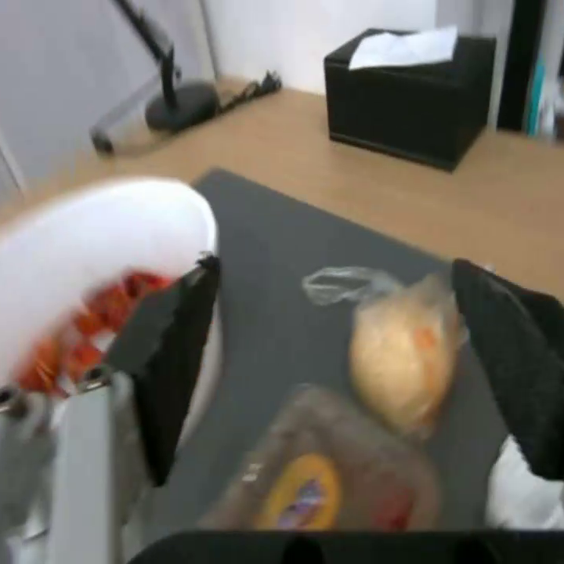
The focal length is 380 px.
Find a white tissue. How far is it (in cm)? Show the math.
Location: (385, 49)
Edge pixels: (354, 53), (455, 43)
Span in pixels = sqrt((455 - 354)**2 + (53 - 43)**2) = 101 px
Physical span ~ 13.2 cm
Depth = focal length * physical span / span in pixels = 380 * 13.2 / 101 = 49.7 cm
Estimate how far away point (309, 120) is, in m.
0.665
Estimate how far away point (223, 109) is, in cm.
74.1
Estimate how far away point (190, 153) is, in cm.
64.4
